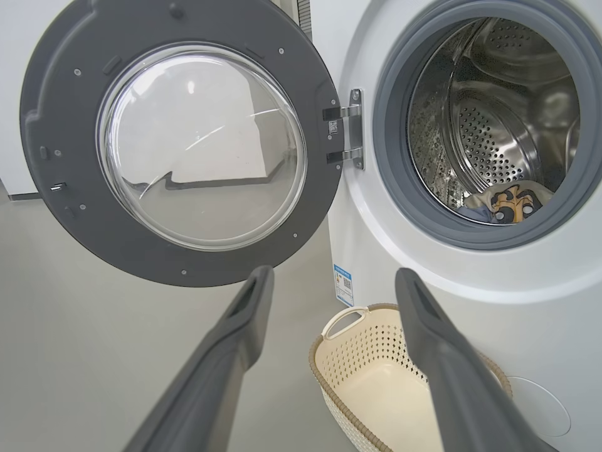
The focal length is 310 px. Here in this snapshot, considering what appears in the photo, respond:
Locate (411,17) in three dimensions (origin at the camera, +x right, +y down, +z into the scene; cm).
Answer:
(13.9, -26.3, 37.1)

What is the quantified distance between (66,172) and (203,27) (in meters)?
0.248

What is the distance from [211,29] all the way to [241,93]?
84mm

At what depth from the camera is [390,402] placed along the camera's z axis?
53.4cm

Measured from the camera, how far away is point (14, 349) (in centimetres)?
78.3

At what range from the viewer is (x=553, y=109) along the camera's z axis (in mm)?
529

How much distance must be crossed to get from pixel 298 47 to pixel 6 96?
190.3 centimetres

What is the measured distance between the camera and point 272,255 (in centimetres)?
54.6

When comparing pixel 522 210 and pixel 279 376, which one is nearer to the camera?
pixel 522 210

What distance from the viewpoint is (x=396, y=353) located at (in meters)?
0.580

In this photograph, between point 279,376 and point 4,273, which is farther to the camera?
point 4,273

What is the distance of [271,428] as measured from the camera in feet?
1.718

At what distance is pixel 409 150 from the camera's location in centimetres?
53.0

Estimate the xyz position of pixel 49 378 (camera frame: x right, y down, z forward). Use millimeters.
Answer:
(-549, 333, 687)

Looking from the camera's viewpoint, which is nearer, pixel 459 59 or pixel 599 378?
pixel 599 378

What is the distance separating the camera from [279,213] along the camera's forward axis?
507 mm

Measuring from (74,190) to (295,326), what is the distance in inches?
20.19

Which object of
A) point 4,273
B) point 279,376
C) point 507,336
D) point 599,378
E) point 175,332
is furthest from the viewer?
point 4,273

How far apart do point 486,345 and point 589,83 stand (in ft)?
1.190

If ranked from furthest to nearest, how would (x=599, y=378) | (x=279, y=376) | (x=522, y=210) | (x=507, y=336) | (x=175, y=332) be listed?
1. (x=175, y=332)
2. (x=279, y=376)
3. (x=522, y=210)
4. (x=507, y=336)
5. (x=599, y=378)

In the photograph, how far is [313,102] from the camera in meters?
0.466

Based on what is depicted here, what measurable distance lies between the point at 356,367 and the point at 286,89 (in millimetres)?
498

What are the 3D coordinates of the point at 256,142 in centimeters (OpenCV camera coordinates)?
(-6.1, -11.6, 43.4)
